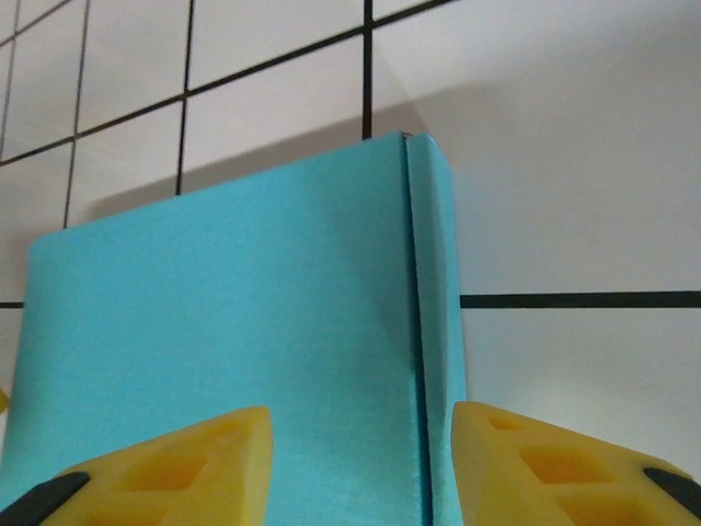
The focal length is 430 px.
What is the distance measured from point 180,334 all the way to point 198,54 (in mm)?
140

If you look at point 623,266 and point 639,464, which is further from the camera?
point 623,266

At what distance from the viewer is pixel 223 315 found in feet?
0.444

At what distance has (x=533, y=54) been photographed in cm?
12.6

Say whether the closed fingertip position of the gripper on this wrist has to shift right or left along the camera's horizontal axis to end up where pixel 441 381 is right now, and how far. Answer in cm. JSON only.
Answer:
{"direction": "right", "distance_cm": 2.0}

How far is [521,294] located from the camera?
0.392ft

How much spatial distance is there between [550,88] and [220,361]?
0.414 feet

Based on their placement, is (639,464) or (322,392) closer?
(639,464)

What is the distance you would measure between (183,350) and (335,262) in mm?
64

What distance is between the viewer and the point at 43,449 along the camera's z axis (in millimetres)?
175

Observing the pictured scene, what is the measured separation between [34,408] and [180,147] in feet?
0.428

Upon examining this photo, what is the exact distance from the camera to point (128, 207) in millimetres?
220

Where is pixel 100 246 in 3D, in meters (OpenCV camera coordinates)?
(-0.102, -0.009, 0.175)

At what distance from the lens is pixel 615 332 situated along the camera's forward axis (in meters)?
0.107

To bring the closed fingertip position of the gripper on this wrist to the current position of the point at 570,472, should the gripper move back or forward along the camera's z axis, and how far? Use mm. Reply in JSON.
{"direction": "back", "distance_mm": 22}

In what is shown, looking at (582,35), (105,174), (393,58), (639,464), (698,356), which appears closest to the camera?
(639,464)

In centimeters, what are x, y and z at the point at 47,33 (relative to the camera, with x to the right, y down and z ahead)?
(-20.6, -15.9, 29.2)

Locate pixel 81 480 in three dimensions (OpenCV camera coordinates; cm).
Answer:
(-3.9, 3.1, 6.2)

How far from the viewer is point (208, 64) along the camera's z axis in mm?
201

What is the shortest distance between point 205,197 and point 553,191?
0.109 m

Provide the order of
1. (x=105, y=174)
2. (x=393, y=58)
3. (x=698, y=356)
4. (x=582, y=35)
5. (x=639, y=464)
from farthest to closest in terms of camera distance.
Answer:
(x=105, y=174)
(x=393, y=58)
(x=582, y=35)
(x=698, y=356)
(x=639, y=464)

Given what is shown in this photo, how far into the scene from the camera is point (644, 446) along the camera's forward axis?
10.2cm

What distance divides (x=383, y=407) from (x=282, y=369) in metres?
0.032

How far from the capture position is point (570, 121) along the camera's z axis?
0.389 feet

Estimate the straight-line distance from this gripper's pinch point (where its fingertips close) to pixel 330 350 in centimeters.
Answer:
2.6

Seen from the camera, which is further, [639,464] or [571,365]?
[571,365]

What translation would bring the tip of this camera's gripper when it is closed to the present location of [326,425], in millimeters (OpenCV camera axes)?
(-8, 7, 19)
